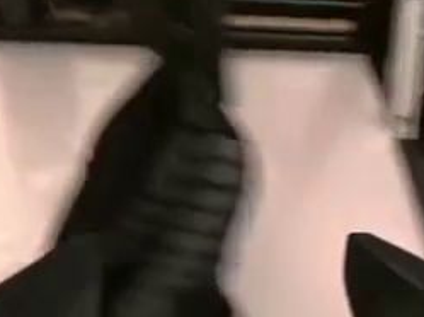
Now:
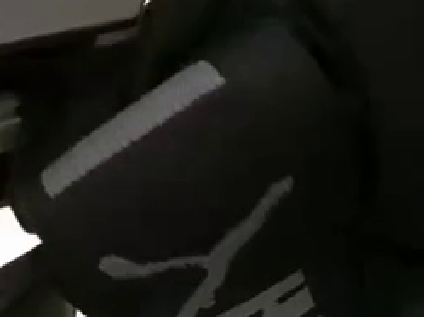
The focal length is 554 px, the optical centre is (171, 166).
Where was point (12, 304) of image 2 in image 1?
on the gripper
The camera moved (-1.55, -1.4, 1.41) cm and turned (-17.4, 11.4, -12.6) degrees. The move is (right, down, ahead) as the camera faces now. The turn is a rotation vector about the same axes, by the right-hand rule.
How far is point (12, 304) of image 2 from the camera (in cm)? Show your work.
In image 1: it moves with the camera, so can't triangulate
Depth ≈ 7.5 cm
